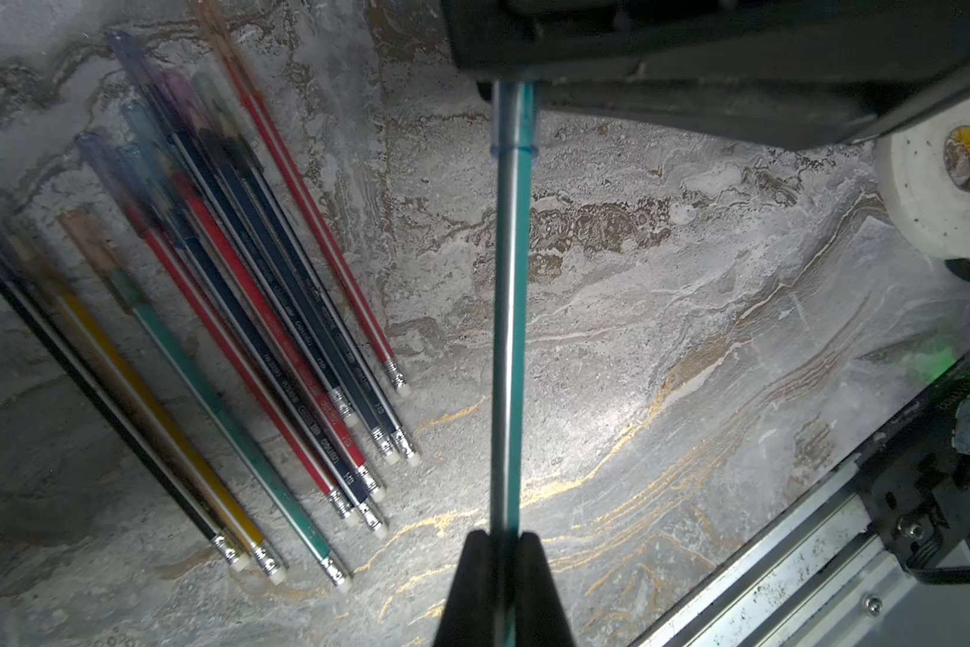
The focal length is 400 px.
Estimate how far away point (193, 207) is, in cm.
18.3
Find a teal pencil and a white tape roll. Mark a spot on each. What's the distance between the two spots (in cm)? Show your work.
Teal pencil: at (77, 225), depth ≈ 17.7 cm
White tape roll: at (959, 223), depth ≈ 25.6 cm
Difference in the image plane ≈ 48.7 cm
Depth difference = 25.6 - 17.7 = 7.9 cm
Straight-line distance = sqrt(difference in the image plane^2 + depth difference^2) = sqrt(48.7^2 + 7.9^2) = 49.3 cm
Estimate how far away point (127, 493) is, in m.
0.179
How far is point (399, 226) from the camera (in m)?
0.203
